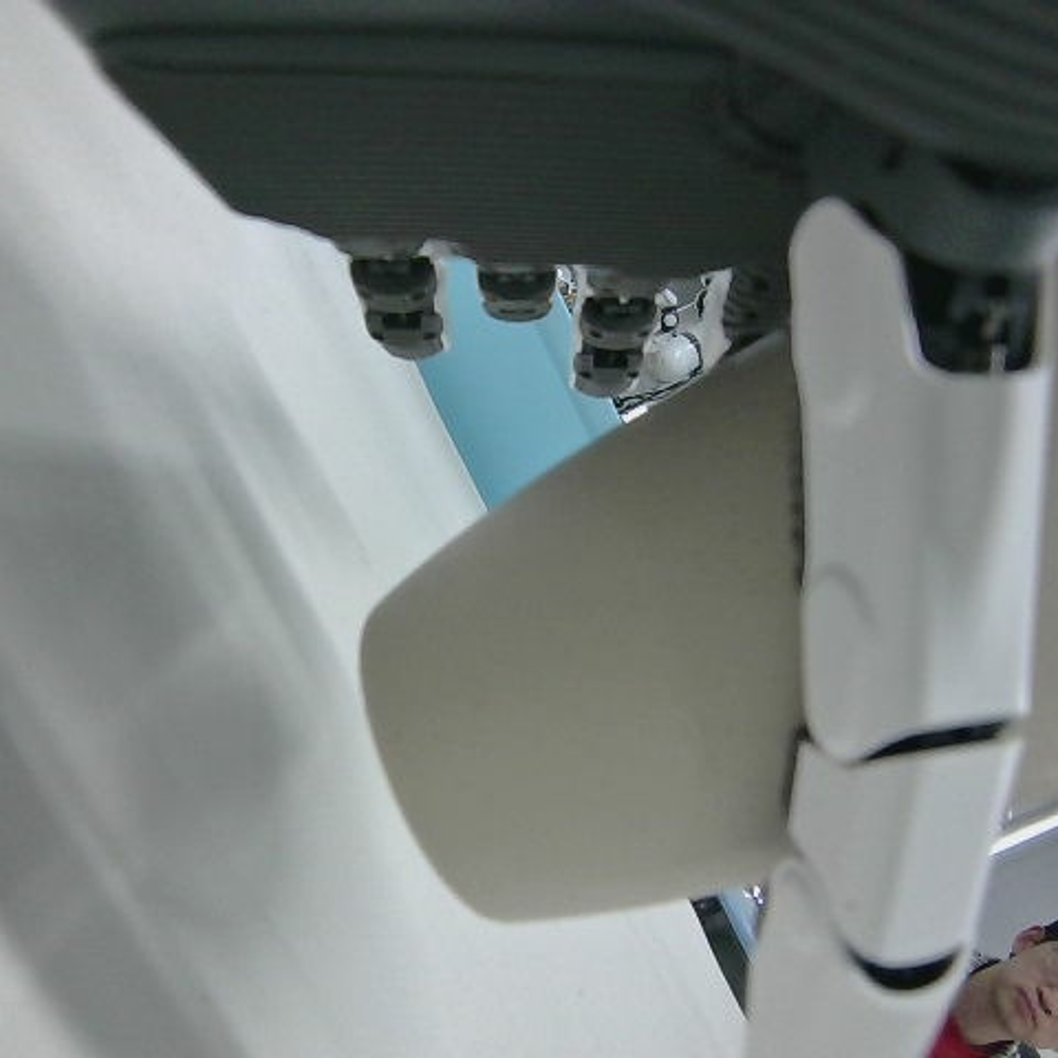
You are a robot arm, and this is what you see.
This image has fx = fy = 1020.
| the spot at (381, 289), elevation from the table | 6.5 cm |
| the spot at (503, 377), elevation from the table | 3.8 cm |
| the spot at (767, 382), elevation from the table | 10.6 cm |
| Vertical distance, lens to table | 9.1 cm |
